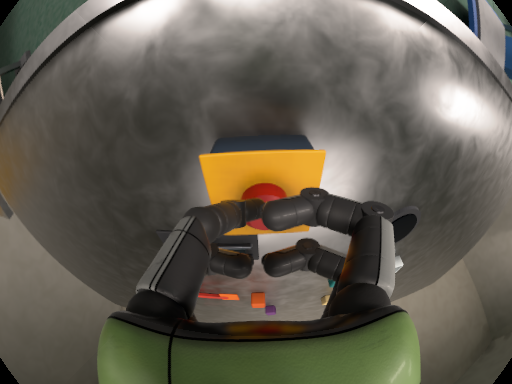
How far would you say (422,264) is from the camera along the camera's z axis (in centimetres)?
49.4

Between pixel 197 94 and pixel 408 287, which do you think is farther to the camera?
pixel 408 287

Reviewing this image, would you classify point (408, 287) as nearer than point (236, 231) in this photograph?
No

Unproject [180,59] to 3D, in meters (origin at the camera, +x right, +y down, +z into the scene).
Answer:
(-0.071, -0.124, 0.131)

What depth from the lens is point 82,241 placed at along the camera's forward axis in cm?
34.9

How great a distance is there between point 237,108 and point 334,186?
0.516 ft

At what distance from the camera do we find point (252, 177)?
161 mm

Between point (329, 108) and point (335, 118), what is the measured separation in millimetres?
14

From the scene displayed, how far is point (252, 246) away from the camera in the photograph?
0.305 meters

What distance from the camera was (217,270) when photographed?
4.05 inches

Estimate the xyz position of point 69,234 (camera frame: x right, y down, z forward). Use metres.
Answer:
(-0.557, 0.127, 0.334)

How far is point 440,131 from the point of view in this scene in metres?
0.163

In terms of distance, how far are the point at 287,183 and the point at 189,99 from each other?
12.7cm

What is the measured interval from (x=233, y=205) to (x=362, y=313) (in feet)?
0.280

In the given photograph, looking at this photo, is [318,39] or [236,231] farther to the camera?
[236,231]

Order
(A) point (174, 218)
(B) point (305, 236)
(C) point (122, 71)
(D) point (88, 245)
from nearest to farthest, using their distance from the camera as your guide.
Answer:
(C) point (122, 71) < (A) point (174, 218) < (B) point (305, 236) < (D) point (88, 245)

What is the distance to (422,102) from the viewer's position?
0.144 m

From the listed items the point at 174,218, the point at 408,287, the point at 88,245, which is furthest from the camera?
the point at 408,287

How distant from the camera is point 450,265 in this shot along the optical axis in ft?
2.228

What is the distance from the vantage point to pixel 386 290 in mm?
38

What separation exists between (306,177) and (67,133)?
1.096 feet

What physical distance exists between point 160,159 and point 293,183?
15.8cm

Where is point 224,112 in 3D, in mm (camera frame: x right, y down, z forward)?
(-31, -79, 169)
